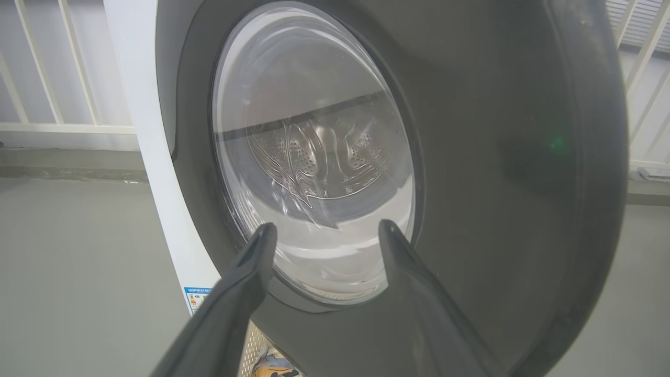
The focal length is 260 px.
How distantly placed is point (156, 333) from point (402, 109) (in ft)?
2.337

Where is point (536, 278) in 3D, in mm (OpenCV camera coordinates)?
(105, 49, 130)

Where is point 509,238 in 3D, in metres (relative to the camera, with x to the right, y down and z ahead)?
(0.094, 0.030, 0.137)

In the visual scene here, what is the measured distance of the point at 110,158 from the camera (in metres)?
1.223

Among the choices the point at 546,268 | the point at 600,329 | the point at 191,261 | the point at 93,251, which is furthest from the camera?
the point at 93,251

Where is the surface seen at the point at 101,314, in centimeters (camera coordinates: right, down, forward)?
(-55.3, 31.4, 59.4)

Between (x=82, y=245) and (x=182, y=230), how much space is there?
2.081 ft

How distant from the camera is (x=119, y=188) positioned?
114.2 cm

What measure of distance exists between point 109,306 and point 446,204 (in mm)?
826

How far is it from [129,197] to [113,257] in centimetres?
41.2

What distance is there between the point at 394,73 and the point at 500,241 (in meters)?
0.114

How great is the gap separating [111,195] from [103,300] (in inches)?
25.28

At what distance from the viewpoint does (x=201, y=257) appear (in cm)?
49.8

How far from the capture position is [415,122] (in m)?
0.155

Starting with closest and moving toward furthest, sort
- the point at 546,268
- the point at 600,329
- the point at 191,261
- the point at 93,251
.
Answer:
the point at 546,268 → the point at 191,261 → the point at 600,329 → the point at 93,251

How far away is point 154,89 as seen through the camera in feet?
1.179

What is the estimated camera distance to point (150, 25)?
12.75 inches

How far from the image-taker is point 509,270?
0.140 meters

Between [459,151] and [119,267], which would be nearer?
[459,151]

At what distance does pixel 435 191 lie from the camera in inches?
6.34

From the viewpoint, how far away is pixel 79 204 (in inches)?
39.34

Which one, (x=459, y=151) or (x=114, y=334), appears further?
(x=114, y=334)
